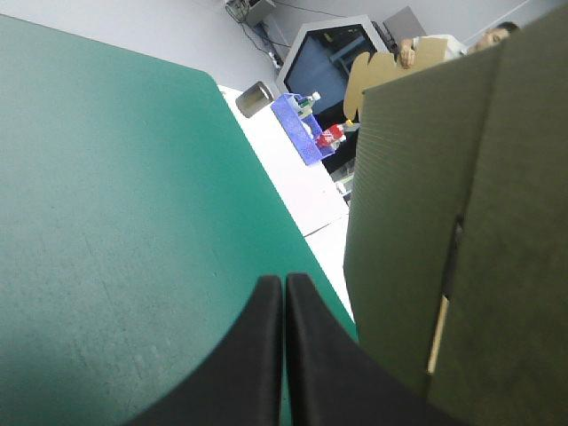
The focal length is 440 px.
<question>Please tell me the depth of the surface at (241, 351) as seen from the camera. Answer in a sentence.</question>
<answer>By my estimate, the surface at (241, 351) is 8.0 cm from the camera.</answer>
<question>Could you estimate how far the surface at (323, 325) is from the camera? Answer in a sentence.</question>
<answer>The depth at the surface at (323, 325) is 8.9 cm.</answer>
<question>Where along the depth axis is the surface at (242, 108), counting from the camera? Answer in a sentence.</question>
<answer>The depth of the surface at (242, 108) is 100.9 cm.</answer>
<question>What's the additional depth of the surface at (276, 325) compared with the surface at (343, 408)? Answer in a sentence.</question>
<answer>The surface at (276, 325) sits deeper in the scene than the surface at (343, 408), by 3.1 cm.</answer>
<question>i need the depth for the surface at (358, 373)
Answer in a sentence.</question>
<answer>The depth of the surface at (358, 373) is 7.3 cm.</answer>
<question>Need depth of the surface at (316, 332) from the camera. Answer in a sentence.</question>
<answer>In this image, the depth of the surface at (316, 332) is roughly 8.6 cm.</answer>
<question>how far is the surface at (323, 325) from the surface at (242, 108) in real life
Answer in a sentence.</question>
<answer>The segment joining the surface at (242, 108) and the surface at (323, 325) has a length of 94.9 cm.</answer>
